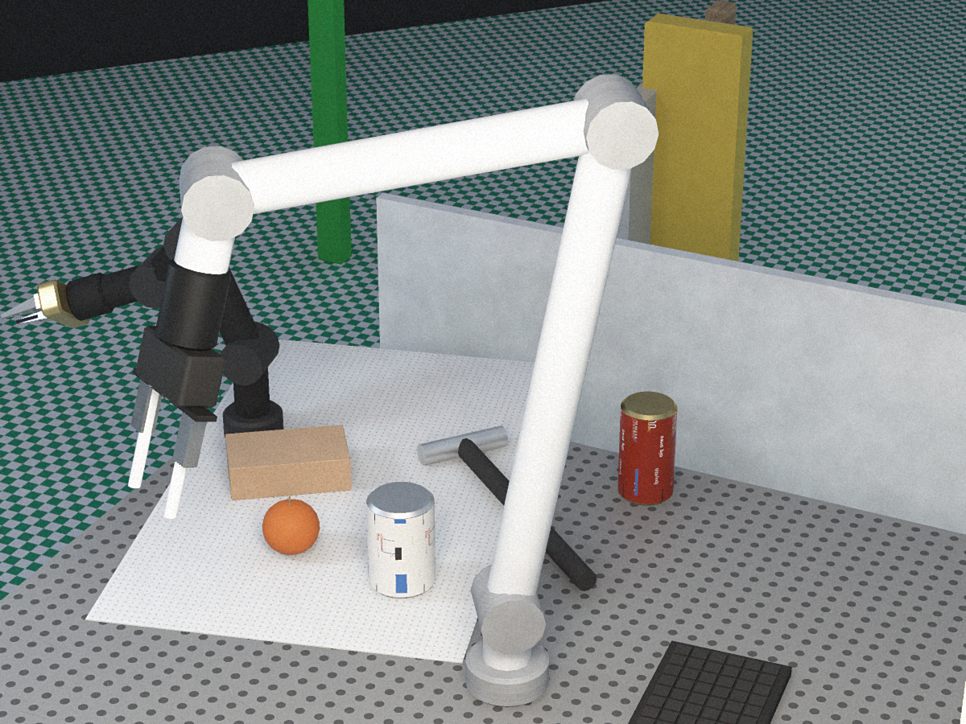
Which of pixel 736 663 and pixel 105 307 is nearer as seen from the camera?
pixel 736 663

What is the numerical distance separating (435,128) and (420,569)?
59.0 cm

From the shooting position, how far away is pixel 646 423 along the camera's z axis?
97.12 inches

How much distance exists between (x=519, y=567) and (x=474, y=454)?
18.46 inches

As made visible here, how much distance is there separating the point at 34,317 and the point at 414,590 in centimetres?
68.3

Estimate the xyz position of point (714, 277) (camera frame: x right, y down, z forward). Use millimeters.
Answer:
(306, -112, 2832)

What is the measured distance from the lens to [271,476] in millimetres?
2523

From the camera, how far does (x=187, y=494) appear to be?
254.2 cm

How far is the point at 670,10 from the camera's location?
6109mm

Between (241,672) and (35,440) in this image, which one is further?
(35,440)

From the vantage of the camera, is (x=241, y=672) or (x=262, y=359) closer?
(x=241, y=672)

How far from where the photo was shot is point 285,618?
2.316 m

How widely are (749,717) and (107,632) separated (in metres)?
0.689

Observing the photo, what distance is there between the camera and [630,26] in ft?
19.636

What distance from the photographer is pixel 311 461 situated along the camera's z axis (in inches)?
99.40

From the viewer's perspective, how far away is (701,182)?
378.1cm

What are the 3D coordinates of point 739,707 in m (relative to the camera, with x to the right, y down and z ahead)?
(0.258, 0.347, 2.151)
